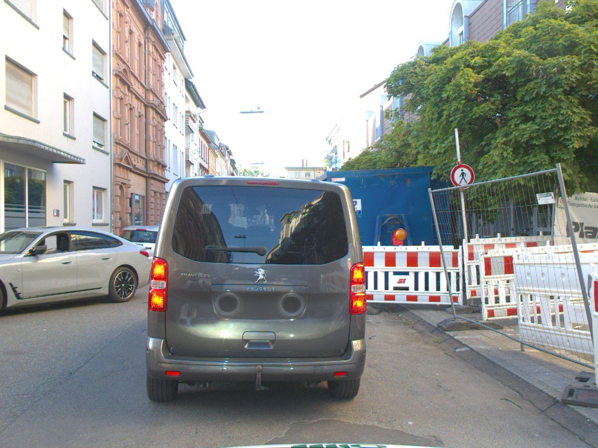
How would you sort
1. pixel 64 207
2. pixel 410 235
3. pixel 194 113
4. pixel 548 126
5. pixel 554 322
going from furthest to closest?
pixel 194 113
pixel 64 207
pixel 410 235
pixel 548 126
pixel 554 322

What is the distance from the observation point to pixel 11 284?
9.84 meters

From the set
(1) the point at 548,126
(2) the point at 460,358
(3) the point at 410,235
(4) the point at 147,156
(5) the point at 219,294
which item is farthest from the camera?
(4) the point at 147,156

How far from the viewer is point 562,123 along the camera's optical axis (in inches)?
369

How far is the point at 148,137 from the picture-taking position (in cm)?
3378

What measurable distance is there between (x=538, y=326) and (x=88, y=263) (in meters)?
7.89

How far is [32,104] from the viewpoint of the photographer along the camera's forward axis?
18036 millimetres

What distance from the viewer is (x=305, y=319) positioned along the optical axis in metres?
4.80

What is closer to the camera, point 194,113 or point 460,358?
point 460,358

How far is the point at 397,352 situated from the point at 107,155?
21065 millimetres

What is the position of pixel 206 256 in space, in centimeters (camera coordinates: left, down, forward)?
(72, 24, 471)

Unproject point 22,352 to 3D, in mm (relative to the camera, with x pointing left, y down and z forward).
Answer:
(3290, 1457, 7232)

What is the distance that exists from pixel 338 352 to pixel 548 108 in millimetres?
6583

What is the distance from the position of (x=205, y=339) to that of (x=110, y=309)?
6616 millimetres

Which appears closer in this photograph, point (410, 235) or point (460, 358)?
point (460, 358)

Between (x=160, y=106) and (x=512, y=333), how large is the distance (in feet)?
101

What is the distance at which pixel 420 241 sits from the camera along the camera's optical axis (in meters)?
12.5

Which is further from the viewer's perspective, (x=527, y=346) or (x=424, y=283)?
(x=424, y=283)

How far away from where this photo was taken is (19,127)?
1674 cm

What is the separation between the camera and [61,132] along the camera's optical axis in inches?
788

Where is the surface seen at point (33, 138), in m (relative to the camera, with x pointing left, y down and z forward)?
(7.75, -2.39, 17.71)

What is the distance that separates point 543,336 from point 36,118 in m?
16.1

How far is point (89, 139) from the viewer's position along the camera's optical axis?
76.0 ft
